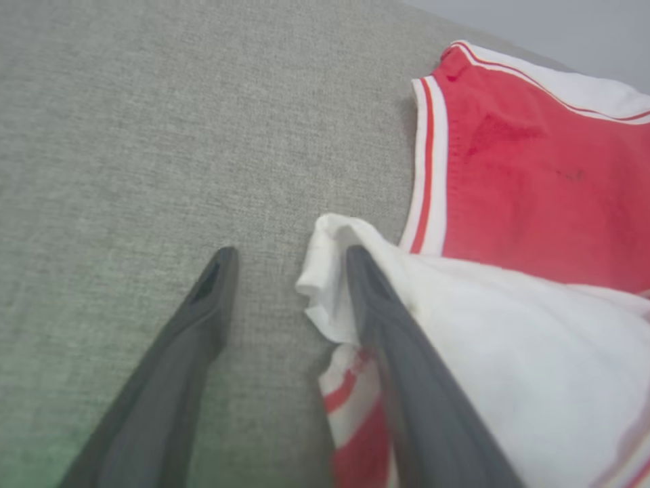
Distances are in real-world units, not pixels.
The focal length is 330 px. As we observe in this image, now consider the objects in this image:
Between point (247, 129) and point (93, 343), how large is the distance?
93 mm

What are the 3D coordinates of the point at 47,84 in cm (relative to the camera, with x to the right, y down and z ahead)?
(-10.6, -6.1, 11.5)

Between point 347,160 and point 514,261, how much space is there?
0.080 metres

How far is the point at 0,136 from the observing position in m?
0.100

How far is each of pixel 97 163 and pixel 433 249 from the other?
0.405ft

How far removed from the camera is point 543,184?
161 millimetres

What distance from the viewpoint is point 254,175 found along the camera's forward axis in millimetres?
123

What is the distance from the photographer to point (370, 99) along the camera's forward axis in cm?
16.7

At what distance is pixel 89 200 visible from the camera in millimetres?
100

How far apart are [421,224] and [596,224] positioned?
0.098 m

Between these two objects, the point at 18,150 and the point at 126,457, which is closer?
the point at 126,457

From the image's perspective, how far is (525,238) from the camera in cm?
14.6

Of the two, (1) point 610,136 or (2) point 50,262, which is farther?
(1) point 610,136

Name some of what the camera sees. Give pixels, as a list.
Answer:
- sleeve (516, 353)

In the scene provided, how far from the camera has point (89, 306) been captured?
8.7 cm

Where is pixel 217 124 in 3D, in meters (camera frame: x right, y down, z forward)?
(-0.043, -0.049, 0.130)

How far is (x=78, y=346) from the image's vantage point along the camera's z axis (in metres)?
0.082

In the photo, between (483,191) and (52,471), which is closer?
(52,471)
